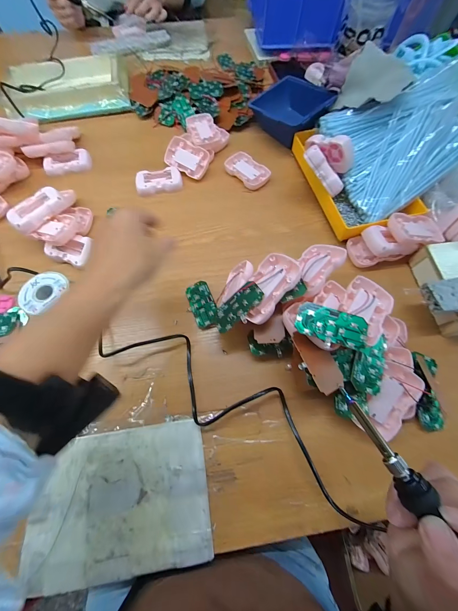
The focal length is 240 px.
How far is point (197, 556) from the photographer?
25.6cm

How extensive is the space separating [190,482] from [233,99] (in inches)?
28.27

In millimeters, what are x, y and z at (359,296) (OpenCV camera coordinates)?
(157, -11, 285)

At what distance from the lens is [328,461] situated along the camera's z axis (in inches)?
11.55

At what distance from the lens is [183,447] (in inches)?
11.49

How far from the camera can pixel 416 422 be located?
0.31 metres

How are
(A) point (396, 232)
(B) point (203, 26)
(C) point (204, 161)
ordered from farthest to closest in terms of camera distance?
1. (B) point (203, 26)
2. (C) point (204, 161)
3. (A) point (396, 232)

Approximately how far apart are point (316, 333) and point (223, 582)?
1.056 feet

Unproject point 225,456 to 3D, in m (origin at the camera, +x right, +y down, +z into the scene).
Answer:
(-0.005, 0.187, 0.296)

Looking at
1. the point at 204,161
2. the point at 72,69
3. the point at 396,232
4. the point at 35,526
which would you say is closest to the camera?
the point at 35,526

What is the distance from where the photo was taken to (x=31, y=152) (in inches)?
17.97

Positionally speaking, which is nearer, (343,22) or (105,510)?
(105,510)

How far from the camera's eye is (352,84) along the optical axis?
0.45 m

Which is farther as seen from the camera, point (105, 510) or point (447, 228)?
point (447, 228)

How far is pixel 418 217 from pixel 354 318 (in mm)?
260

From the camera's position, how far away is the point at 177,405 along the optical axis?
31.3cm

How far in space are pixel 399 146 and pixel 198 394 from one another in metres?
0.49

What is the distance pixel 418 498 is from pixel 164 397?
0.27 metres

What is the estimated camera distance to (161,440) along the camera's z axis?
11.64 inches

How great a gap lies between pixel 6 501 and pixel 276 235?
42.6cm

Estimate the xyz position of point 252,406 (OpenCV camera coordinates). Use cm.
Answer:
(3.1, 13.5, 31.7)

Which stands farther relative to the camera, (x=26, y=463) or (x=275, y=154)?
(x=275, y=154)

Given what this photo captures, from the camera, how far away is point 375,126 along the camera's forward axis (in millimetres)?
403
